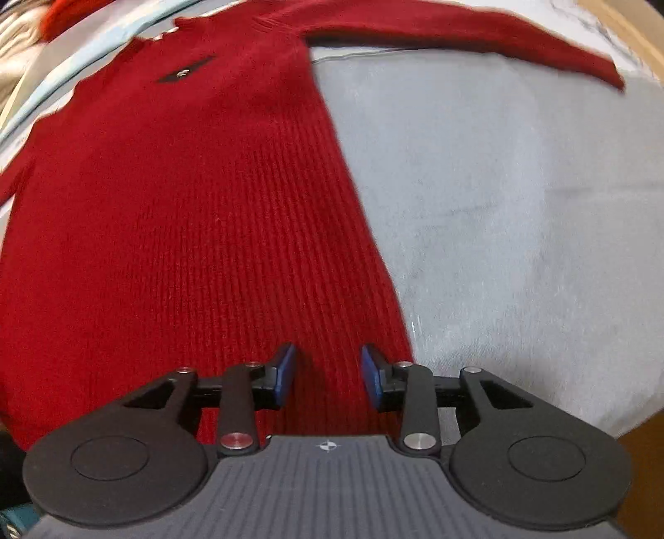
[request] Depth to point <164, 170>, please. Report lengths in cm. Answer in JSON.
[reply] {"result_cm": 22.7}
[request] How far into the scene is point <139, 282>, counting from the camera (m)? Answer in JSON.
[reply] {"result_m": 0.173}
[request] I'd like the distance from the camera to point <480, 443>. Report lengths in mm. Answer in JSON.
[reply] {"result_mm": 53}
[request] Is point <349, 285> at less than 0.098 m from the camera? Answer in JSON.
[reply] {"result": false}
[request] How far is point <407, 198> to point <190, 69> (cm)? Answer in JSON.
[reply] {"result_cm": 31.7}
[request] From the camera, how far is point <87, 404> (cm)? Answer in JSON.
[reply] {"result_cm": 13.8}
